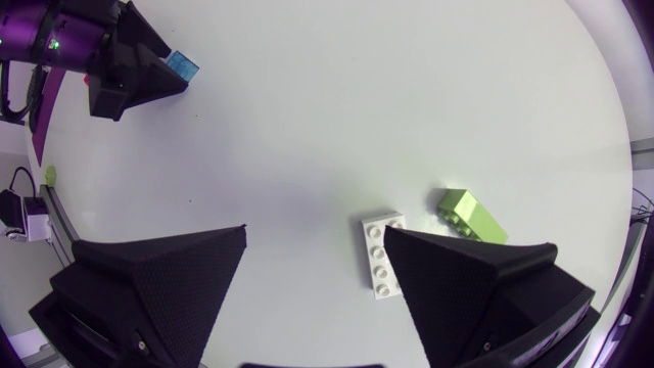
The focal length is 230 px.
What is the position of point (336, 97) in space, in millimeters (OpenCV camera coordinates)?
(15, -62, 186)

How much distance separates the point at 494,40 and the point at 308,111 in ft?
0.75

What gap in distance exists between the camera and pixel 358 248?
17.8 cm

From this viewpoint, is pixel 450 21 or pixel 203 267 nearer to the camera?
pixel 203 267

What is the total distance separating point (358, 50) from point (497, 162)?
0.17m

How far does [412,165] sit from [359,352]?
0.18 metres

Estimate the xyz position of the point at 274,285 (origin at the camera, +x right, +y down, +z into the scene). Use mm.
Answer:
(-38, 98, 183)

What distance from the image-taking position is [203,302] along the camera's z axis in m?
0.07

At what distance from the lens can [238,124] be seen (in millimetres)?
193

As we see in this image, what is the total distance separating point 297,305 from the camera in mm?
180

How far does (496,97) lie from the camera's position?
172mm

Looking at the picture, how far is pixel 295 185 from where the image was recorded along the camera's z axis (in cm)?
18.5

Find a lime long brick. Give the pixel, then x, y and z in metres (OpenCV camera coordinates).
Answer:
[473, 214], at (0.113, 0.031, 0.141)

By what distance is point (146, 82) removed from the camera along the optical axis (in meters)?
0.13

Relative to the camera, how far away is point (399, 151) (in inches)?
7.06

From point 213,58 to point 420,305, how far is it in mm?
258

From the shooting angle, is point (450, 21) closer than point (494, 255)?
No

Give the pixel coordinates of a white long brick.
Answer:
(383, 256)
